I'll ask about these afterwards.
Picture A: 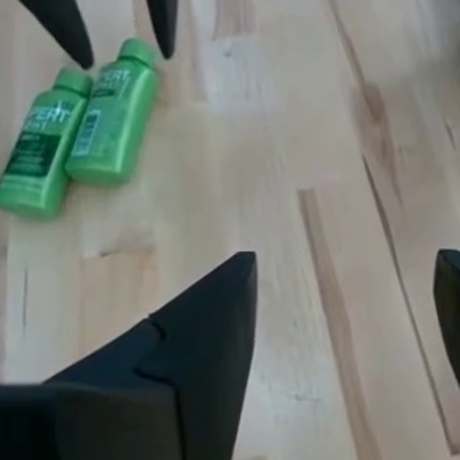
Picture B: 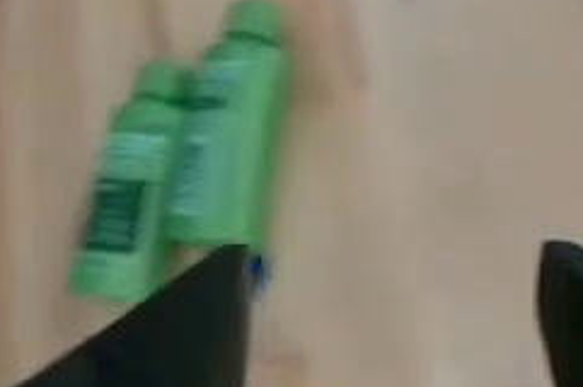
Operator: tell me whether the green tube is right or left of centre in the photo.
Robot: left
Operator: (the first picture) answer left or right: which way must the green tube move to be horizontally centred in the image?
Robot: right
